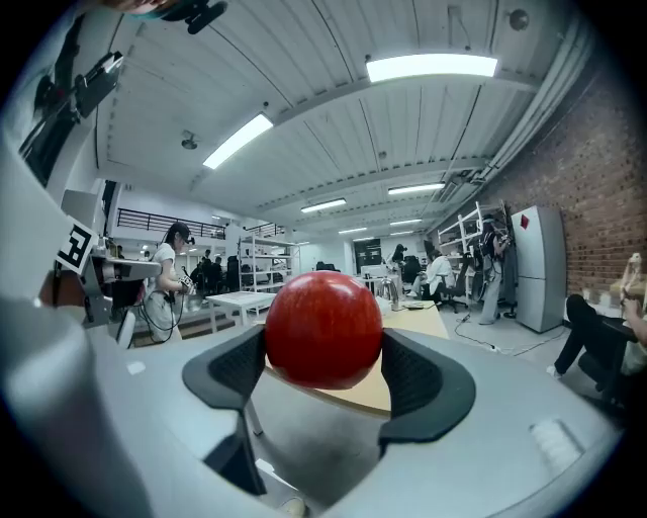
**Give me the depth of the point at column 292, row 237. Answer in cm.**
543

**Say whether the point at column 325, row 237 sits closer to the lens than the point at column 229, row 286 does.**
no

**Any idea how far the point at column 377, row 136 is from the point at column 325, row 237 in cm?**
406

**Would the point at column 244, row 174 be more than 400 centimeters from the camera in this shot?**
no

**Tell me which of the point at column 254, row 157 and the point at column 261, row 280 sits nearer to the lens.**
point at column 254, row 157

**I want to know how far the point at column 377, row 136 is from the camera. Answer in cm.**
184

